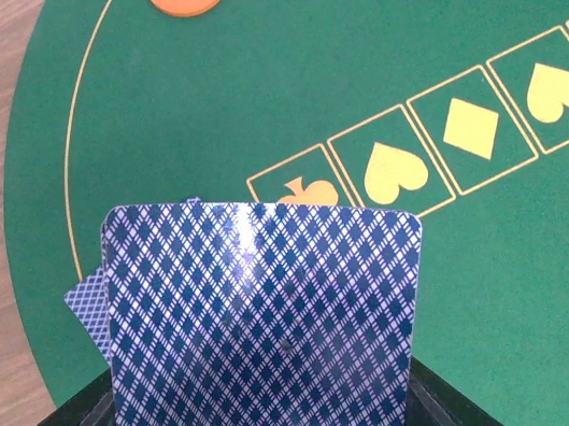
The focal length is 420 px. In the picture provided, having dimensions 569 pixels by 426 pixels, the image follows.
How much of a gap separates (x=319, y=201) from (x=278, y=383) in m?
0.140

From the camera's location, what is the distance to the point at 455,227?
207mm

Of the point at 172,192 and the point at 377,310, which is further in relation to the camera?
the point at 172,192

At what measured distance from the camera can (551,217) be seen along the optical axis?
8.12 inches

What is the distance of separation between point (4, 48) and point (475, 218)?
0.272 metres

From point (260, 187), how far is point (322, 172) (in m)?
0.032

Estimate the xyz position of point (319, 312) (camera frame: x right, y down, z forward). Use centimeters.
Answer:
(0.7, 1.8, 7.8)

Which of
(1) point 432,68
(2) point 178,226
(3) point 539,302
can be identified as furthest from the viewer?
(1) point 432,68

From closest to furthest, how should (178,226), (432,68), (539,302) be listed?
(178,226)
(539,302)
(432,68)

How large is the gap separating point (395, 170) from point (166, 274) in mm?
162

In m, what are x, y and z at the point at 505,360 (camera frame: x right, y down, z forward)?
(0.101, 0.068, 0.195)

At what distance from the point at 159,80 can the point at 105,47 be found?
0.038 meters

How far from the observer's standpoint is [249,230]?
0.077 meters

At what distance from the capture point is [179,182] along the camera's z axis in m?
0.216

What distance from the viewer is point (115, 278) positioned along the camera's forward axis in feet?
0.233

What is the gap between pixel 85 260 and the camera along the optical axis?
0.691ft

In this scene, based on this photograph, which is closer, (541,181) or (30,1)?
(541,181)

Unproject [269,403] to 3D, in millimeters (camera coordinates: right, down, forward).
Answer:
(-3, 36, 79)

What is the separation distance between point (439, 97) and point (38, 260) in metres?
0.223

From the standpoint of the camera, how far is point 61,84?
9.00 inches

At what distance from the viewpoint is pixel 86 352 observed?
0.202 metres

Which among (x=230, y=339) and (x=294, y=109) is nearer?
(x=230, y=339)

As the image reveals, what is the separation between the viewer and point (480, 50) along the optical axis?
22.3 cm
